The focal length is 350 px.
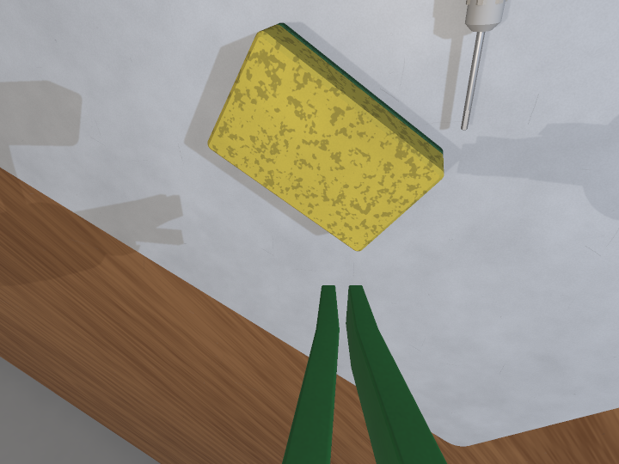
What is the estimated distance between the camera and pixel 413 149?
0.170 meters

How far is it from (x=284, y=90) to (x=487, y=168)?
0.117m

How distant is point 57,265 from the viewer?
0.383 meters

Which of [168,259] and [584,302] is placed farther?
[168,259]

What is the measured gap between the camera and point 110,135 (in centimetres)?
25.3

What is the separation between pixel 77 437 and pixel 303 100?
2.645ft

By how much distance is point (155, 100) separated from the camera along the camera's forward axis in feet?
0.741

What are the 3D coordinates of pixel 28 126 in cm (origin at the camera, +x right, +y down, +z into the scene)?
(-21.6, -8.1, 27.0)

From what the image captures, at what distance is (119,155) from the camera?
26.3cm

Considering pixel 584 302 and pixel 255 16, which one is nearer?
pixel 255 16

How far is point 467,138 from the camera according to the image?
0.187 metres

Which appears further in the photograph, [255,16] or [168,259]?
[168,259]

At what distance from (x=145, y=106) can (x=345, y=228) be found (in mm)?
153

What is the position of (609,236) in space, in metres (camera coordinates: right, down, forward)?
(0.169, 0.003, 0.197)

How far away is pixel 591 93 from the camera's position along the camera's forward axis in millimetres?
161

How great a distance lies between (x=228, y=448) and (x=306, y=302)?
434mm

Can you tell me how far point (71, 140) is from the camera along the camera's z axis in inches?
10.49

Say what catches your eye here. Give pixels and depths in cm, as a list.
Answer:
- sponge (322, 139): 17.8 cm
- screwdriver (480, 22): 14.5 cm
